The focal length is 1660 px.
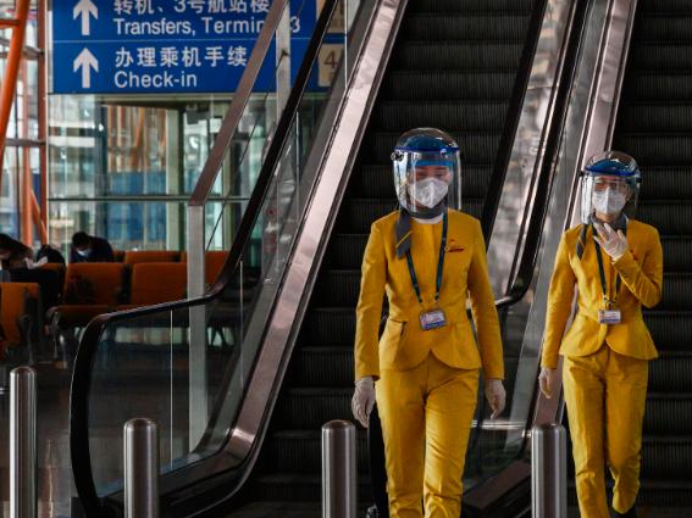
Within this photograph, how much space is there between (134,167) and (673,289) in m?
17.6

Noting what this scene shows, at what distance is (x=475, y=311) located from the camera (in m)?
6.35

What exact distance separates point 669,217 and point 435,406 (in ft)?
16.2

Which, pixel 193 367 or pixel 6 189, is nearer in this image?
pixel 193 367

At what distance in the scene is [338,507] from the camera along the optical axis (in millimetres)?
4192

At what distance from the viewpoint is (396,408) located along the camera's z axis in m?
6.19

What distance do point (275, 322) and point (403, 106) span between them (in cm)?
254

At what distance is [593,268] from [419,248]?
1122 millimetres

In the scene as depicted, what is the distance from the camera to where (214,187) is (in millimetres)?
9142

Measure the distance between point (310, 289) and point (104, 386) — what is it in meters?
2.57

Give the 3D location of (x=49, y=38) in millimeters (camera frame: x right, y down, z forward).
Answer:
(-3311, -2466, 18582)

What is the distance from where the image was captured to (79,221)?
87.3ft

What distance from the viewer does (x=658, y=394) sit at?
9240mm

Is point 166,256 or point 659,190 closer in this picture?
point 659,190

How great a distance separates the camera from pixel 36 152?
33009mm

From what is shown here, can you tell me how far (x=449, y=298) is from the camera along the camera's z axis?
6234 mm

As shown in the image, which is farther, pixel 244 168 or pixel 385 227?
pixel 244 168

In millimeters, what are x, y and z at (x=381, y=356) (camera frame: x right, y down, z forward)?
(133, 367, 6262)

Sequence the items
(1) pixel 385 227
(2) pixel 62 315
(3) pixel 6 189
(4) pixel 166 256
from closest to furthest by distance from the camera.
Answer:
(1) pixel 385 227
(2) pixel 62 315
(4) pixel 166 256
(3) pixel 6 189

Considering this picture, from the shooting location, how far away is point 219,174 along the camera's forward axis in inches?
362

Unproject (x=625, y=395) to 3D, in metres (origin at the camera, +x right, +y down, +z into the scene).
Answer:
(1.16, 0.57, 6.92)

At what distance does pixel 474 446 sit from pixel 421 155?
1938 millimetres

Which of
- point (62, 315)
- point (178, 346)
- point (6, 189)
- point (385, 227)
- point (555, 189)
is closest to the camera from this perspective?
point (385, 227)
